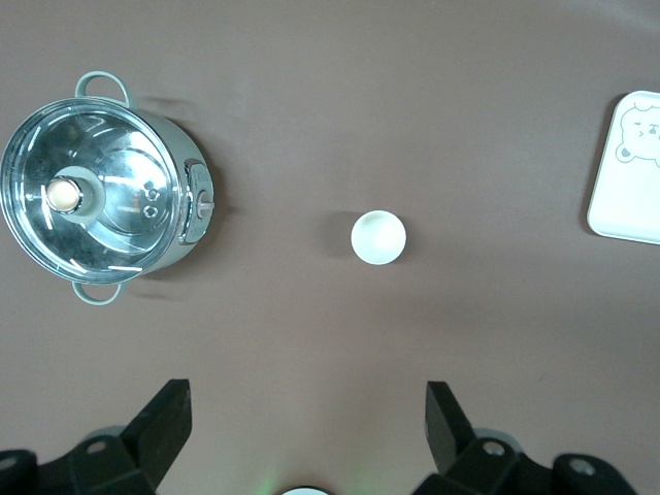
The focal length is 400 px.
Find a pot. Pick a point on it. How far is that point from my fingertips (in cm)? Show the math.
Where the fingertips would meet: pixel (308, 403), depth ≈ 16.4 cm
Pot: pixel (140, 206), depth ≈ 58.9 cm
Ahead = object depth - fingertip depth = 58.9 - 16.4 = 42.5 cm
Right of the fingertips ≈ -27.5 cm
Down from the fingertips ≈ -12.9 cm
Straight-line distance = √(ahead² + right² + down²) = √(42.5² + (-27.5)² + (-12.9)²) = 52.2 cm
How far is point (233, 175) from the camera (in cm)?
64.2
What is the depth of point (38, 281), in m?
0.679
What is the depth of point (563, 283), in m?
0.654
